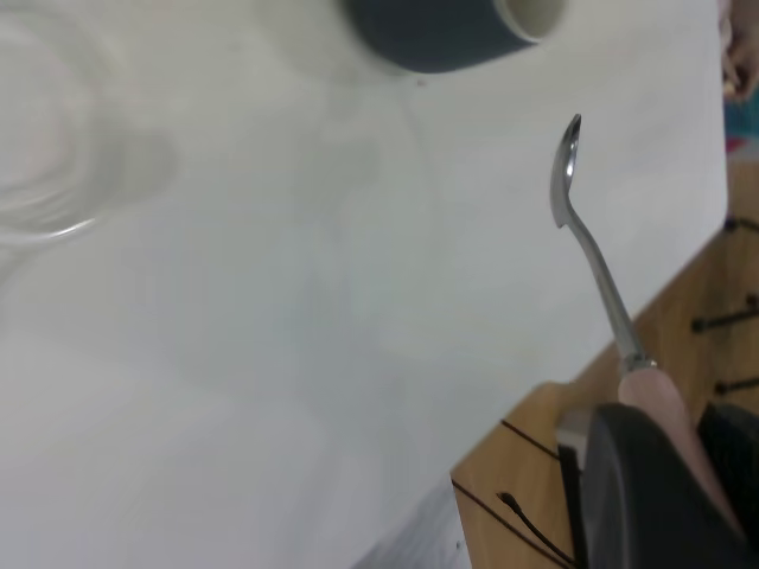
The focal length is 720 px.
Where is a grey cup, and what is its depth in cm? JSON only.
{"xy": [457, 30], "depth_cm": 34.0}
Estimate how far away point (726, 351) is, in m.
3.032
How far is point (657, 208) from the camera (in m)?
0.693
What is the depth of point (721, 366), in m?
3.004
